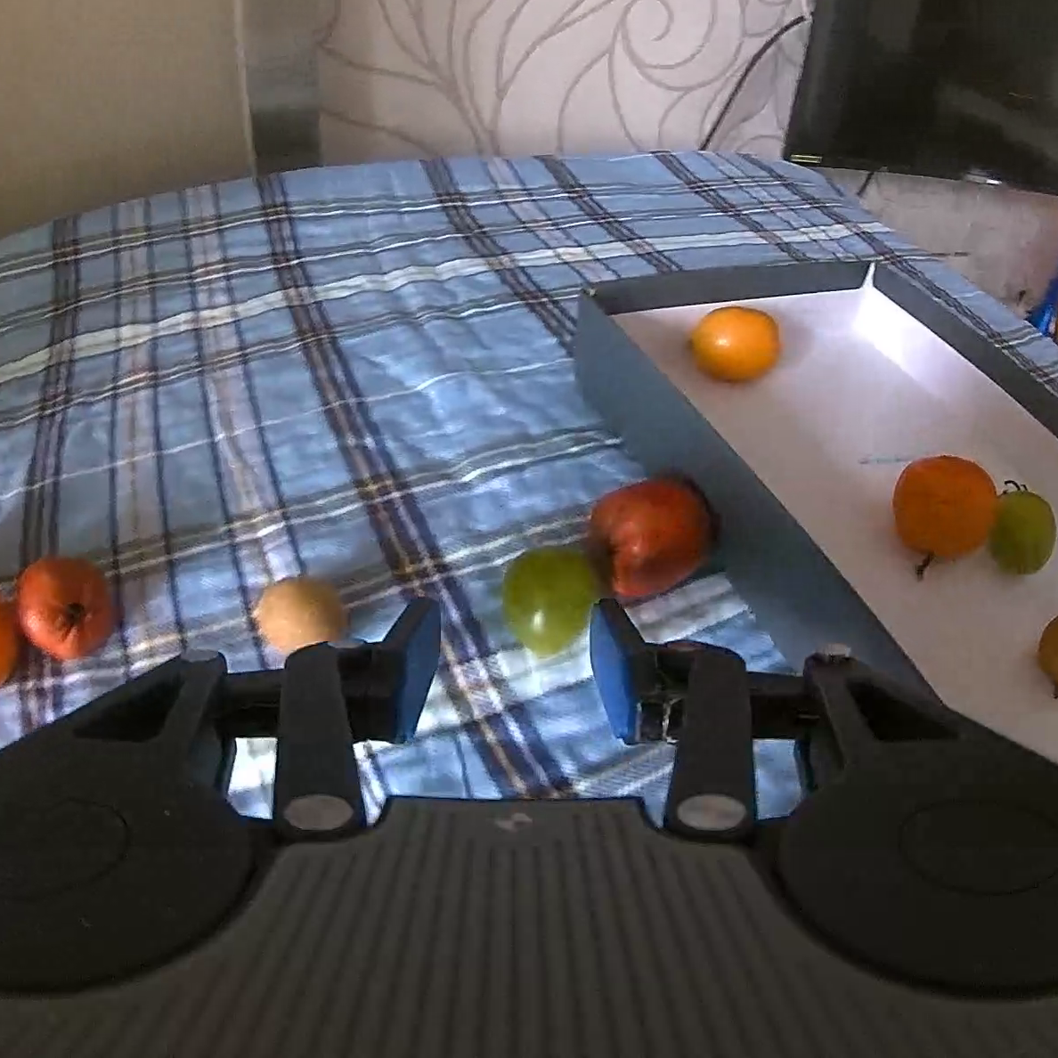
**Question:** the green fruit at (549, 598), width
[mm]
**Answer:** around 29 mm

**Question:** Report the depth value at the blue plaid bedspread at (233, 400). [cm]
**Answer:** around 24.9 cm

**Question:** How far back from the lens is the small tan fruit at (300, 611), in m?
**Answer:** around 0.165 m

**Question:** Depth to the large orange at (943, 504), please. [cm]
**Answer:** around 18.3 cm

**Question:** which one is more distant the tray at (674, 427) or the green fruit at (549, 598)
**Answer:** the tray

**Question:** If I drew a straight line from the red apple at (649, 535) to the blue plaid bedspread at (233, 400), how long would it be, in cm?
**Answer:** around 17.0 cm

